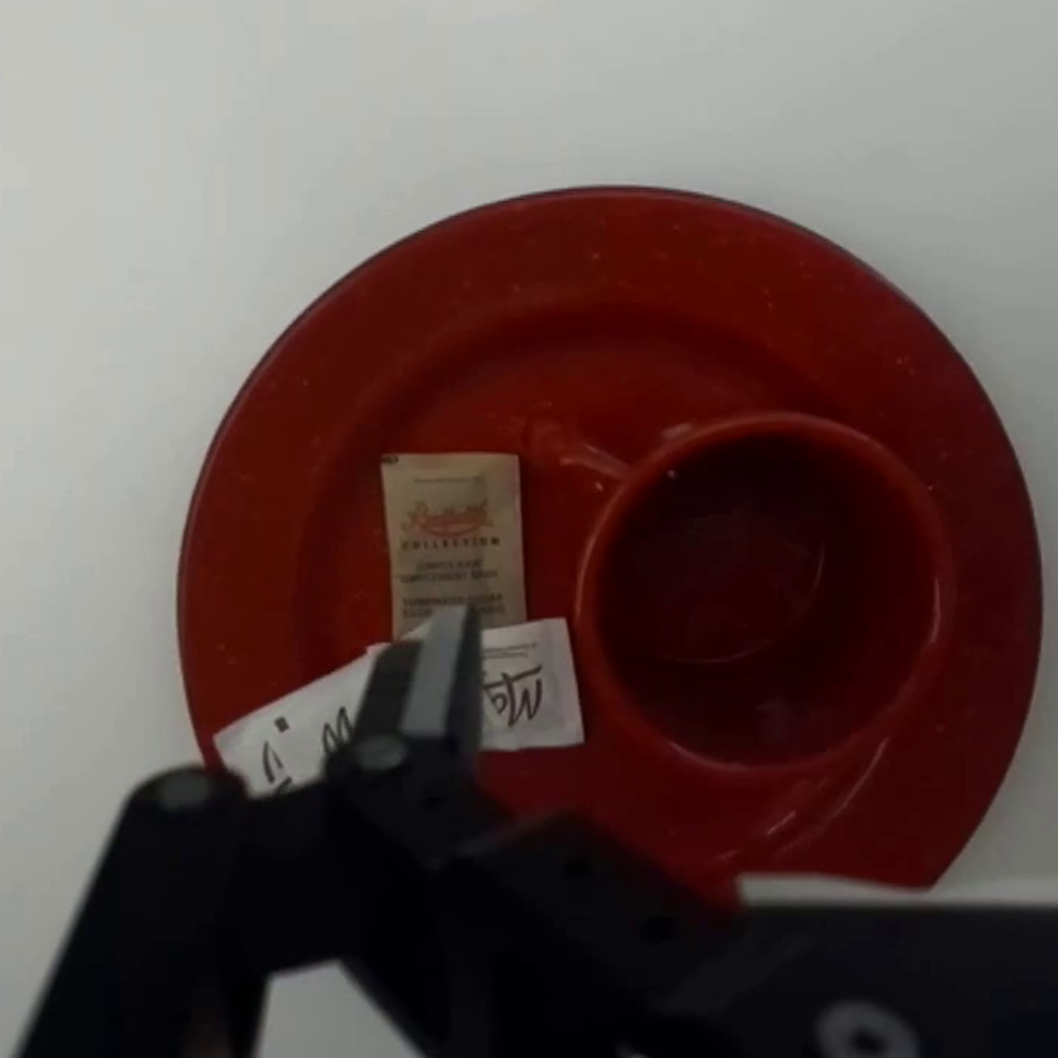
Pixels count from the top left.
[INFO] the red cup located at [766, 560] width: 10 centimetres.
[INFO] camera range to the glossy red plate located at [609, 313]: 32 centimetres.
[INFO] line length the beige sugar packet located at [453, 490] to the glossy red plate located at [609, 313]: 7 centimetres.
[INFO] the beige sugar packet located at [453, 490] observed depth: 33 centimetres.
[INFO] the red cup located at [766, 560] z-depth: 34 centimetres.
